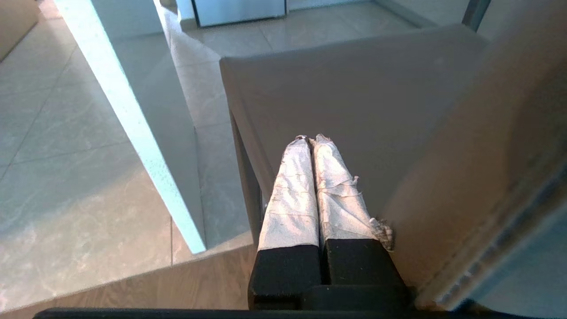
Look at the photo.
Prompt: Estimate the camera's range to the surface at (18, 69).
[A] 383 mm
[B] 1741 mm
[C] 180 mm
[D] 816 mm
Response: B

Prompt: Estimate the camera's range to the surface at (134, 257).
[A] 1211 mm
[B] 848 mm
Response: B

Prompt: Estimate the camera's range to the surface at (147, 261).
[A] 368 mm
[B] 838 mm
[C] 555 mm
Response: B

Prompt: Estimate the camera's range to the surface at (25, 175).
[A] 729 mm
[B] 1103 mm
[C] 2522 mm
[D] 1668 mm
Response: B

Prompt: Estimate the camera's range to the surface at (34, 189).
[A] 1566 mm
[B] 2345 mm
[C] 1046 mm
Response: C

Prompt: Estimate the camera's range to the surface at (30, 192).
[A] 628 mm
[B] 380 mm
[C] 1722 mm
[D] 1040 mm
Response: D

